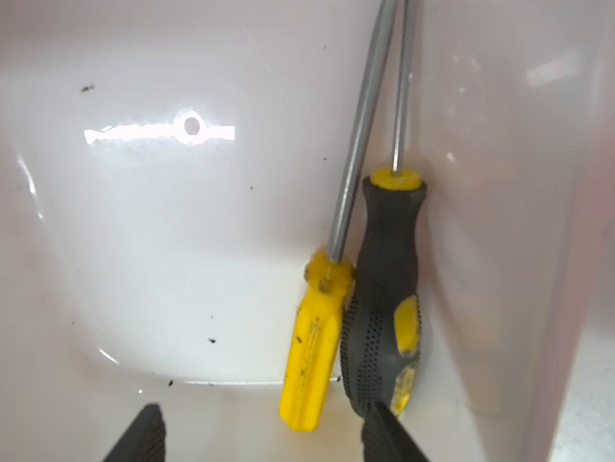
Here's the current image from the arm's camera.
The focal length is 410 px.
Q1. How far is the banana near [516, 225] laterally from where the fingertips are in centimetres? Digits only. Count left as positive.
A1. Not in frame

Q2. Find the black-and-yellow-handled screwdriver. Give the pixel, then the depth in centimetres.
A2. [384, 270], 12.5 cm

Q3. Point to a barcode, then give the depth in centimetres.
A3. Not visible

